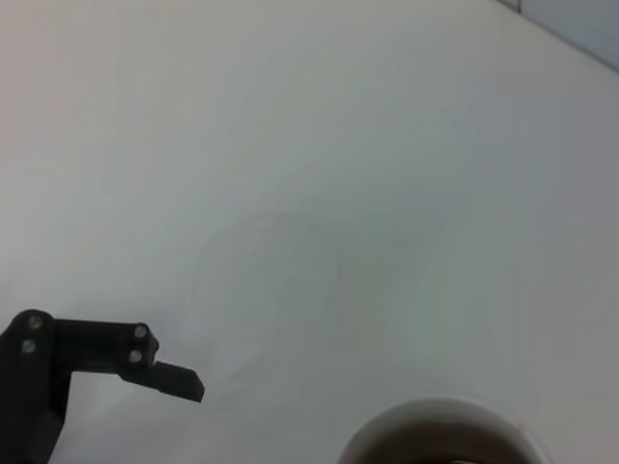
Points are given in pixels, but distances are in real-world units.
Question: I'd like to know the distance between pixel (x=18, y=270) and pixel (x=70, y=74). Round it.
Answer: Approximately 16 cm

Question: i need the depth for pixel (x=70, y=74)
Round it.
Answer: Approximately 58 cm

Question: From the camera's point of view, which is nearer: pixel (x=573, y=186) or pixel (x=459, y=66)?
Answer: Pixel (x=573, y=186)

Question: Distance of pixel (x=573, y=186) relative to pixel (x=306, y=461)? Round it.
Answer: Approximately 20 cm

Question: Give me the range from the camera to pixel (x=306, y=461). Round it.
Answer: Approximately 38 cm

